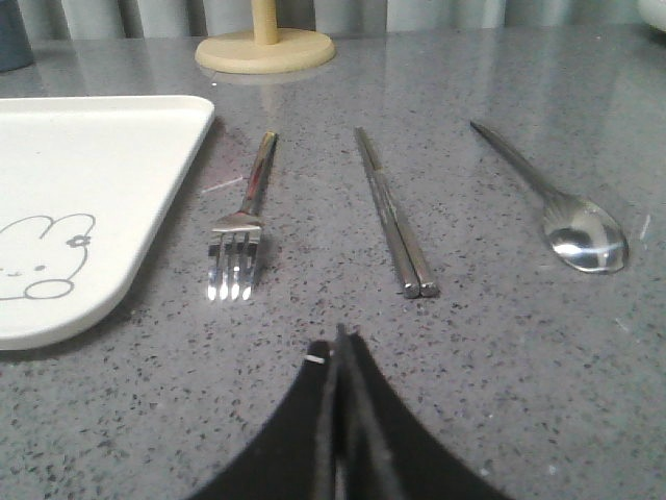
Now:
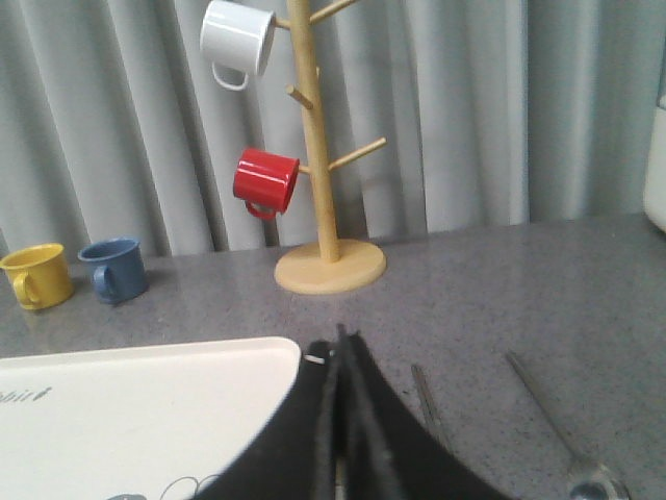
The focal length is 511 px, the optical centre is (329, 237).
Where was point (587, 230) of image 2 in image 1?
[569, 35]
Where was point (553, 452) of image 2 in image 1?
[523, 201]
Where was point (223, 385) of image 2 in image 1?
[110, 140]
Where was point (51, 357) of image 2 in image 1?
out of view
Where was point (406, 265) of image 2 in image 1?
[358, 54]
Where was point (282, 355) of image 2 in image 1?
[193, 118]
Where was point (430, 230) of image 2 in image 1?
[389, 30]
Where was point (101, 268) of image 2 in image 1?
out of view
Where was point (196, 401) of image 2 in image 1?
[70, 152]
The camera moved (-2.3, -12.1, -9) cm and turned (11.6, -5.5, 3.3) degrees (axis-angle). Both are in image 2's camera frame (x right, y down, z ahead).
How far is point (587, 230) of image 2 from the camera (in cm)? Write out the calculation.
Same point in image 1: (569, 35)
Lens distortion: small
With the camera's turn undone = (569, 35) rotated by (-11.6, 5.5, -3.3) degrees = (606, 126)
Parallax in y = 126 - 230 = -104 px
Pixels from centre = 126 - 237 = -111 px
Depth = (focal length × move down - pixels from centre × move ahead) / parallax = (511 × (-12.1) - (-111) × (-9)) / (-104) = (-6183.1 - 999) / (-104) = -7182.1 / (-104) = 69.1 cm
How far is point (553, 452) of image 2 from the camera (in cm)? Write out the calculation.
Same point in image 1: (523, 201)
Lens distortion: small
With the camera's turn undone = (523, 201) rotated by (-11.6, 5.5, -3.3) degrees = (583, 292)
Parallax in y = 292 - 452 = -160 px
Pixels from centre = 292 - 237 = 55 px
Depth = (focal length × move down - pixels from centre × move ahead) / parallax = (511 × (-12.1) - 55 × (-9)) / (-160) = (-6183.1 - (-495)) / (-160) = -5688.1 / (-160) = 35.6 cm
